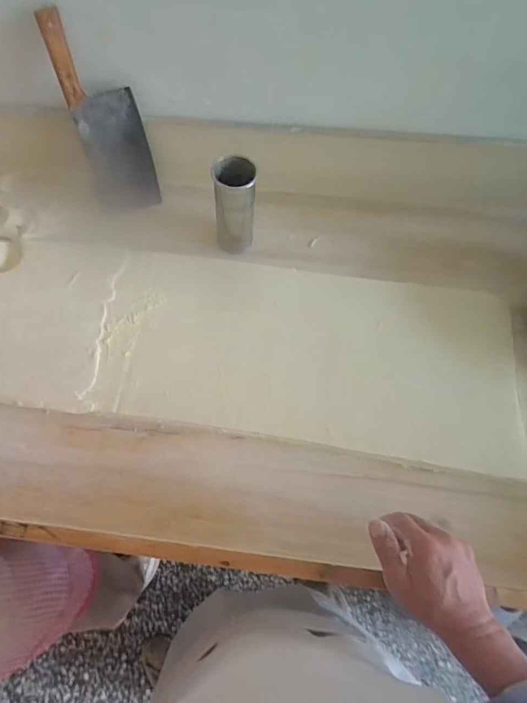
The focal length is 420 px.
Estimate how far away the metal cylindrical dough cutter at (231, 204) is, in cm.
69.3
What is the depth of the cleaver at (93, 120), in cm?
70.5
